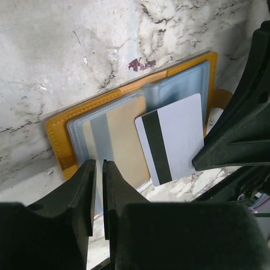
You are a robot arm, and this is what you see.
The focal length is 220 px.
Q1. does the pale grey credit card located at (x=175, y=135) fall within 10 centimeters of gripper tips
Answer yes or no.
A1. yes

